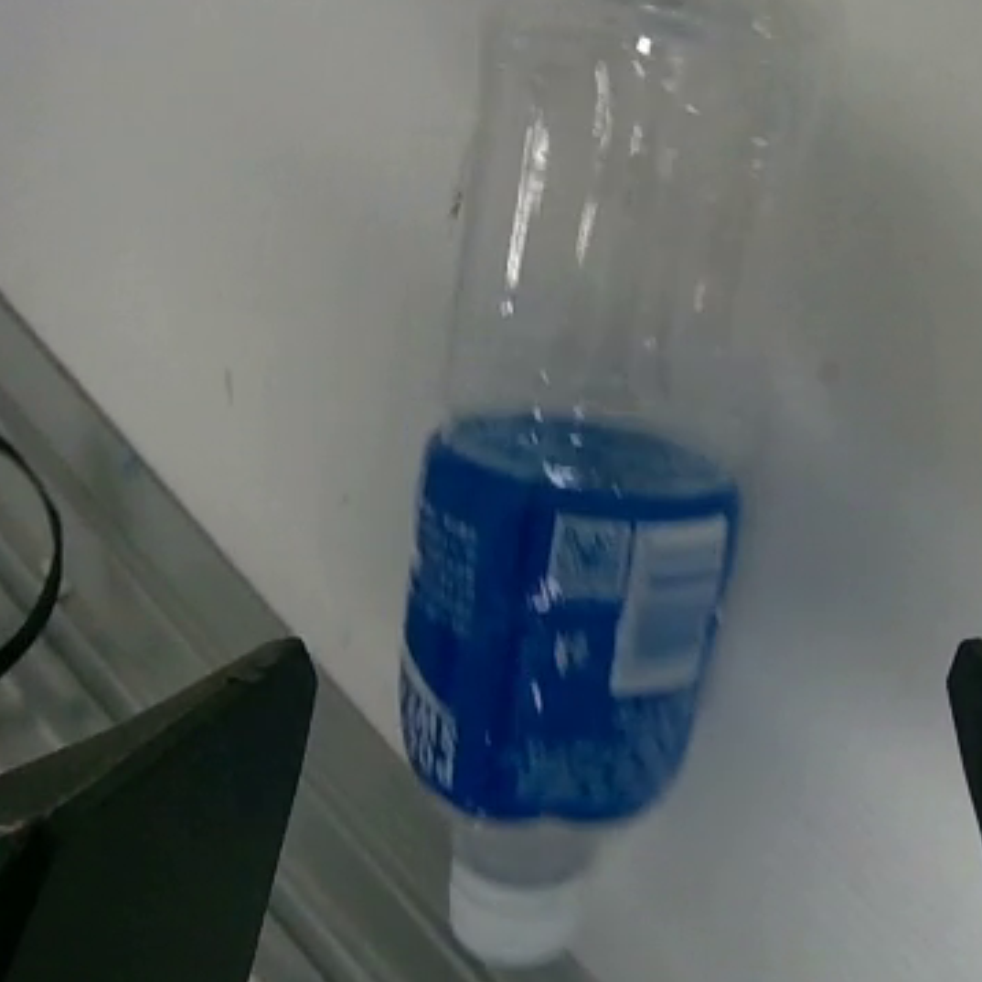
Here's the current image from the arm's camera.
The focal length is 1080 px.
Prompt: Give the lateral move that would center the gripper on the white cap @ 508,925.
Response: Left: 2.6 centimetres.

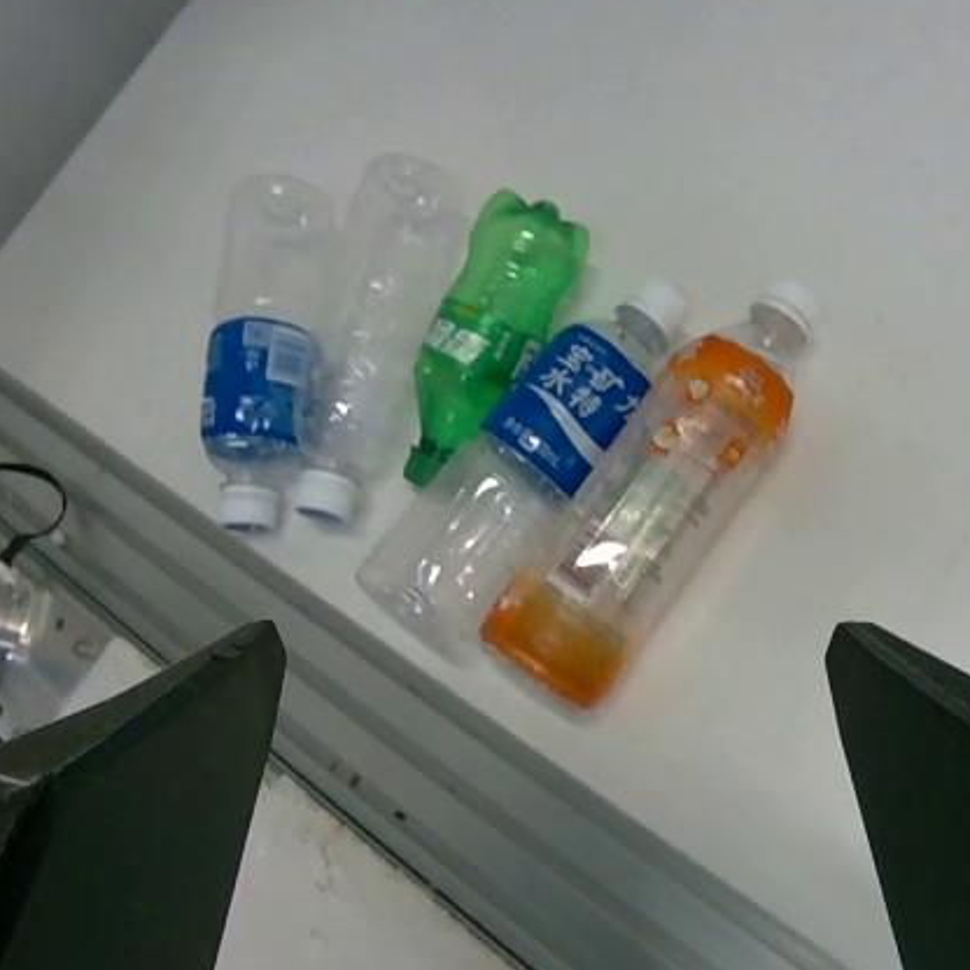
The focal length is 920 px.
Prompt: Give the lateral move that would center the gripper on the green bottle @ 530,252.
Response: Left: 1.2 centimetres.

